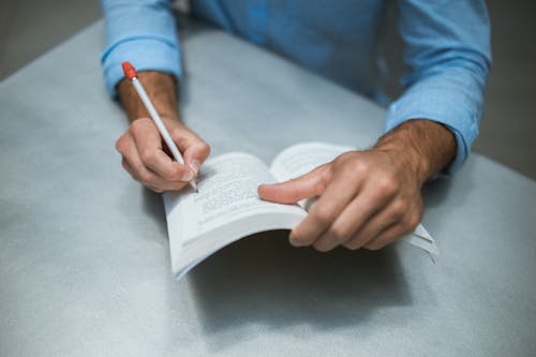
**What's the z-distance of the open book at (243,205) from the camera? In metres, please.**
0.54 metres

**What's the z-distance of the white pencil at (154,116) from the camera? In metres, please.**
0.62 metres

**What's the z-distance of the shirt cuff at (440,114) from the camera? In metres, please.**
0.69 metres

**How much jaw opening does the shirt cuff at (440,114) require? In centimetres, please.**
10 centimetres

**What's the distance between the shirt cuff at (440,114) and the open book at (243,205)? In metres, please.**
0.28 metres

